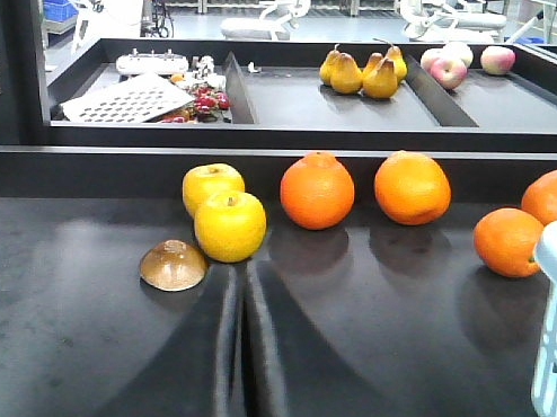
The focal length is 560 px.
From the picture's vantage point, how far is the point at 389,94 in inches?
47.47

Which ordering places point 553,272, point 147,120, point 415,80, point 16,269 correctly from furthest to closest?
1. point 415,80
2. point 147,120
3. point 16,269
4. point 553,272

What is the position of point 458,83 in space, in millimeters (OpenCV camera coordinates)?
(405, -282, 1280)

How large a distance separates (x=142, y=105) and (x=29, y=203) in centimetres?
35.2

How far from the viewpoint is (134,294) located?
56.2 centimetres

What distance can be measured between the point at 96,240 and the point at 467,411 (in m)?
0.422

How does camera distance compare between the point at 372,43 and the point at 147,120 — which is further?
the point at 372,43

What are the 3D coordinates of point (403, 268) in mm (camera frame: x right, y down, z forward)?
(137, 66, 641)

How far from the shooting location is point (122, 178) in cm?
73.8

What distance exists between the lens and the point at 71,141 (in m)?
0.807

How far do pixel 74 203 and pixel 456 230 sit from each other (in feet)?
1.620

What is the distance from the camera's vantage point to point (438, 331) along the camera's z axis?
54.6 centimetres

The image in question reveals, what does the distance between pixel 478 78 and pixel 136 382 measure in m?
1.471

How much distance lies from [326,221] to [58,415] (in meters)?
0.366

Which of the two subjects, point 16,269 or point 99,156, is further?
point 99,156

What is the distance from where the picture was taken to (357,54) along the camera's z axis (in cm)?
141.9

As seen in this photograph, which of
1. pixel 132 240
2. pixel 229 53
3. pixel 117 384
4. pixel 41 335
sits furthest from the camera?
pixel 229 53

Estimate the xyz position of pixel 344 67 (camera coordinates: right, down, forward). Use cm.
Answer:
(14.5, -31.1, 122.3)

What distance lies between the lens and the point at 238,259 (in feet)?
2.023

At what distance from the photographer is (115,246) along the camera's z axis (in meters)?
0.641

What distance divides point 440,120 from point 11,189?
78.5 centimetres

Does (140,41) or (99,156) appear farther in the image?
(140,41)

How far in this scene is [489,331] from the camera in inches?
21.71
